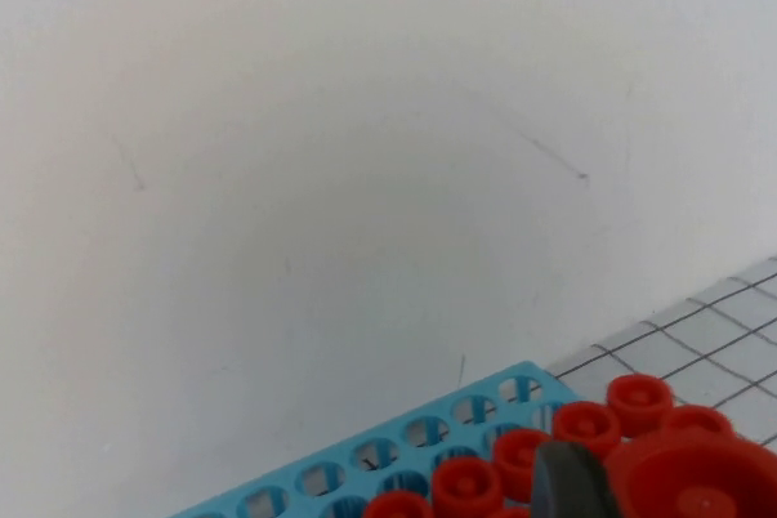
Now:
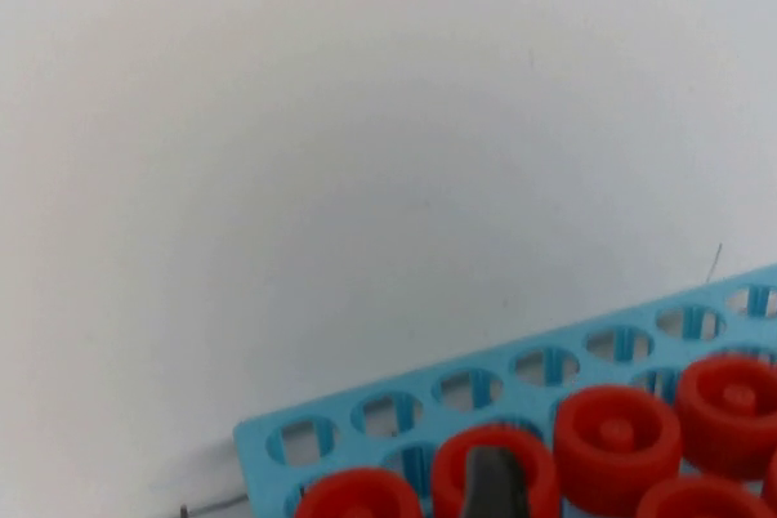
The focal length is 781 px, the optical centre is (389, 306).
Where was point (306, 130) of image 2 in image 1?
[122, 331]
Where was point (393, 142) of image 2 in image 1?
[192, 328]
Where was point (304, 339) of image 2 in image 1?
[138, 476]
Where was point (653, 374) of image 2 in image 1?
[395, 478]
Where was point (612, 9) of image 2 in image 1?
[347, 217]
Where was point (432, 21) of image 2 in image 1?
[210, 246]
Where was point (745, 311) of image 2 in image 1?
[471, 413]
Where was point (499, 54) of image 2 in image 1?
[266, 259]
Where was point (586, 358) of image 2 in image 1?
[351, 469]
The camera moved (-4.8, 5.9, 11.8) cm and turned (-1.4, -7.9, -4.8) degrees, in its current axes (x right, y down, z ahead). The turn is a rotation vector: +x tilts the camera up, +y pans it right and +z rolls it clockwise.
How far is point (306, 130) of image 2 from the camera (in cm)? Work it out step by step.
Match in image 1: (122, 331)
Lens distortion: small
Corrected for the turn = (122, 331) rotated by (1.4, 7.9, 4.8) degrees = (237, 294)
Parallax in y = 294 - 130 = 164 px
Pixels from centre = 294 - 306 = -12 px
Depth = (focal length * move down - pixels from centre * move ahead) / parallax = (781 * 5.9 - (-12) * 11.8) / 164 = (4607.9 - (-141.6)) / 164 = 4749.5 / 164 = 29.0 cm
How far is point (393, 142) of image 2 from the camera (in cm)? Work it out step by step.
Match in image 1: (192, 328)
Lens distortion: small
Corrected for the turn = (192, 328) rotated by (1.4, 7.9, 4.8) degrees = (303, 297)
Parallax in y = 297 - 142 = 155 px
Pixels from centre = 297 - 306 = -9 px
Depth = (focal length * move down - pixels from centre * move ahead) / parallax = (781 * 5.9 - (-9) * 11.8) / 155 = (4607.9 - (-106.2)) / 155 = 4714.1 / 155 = 30.4 cm
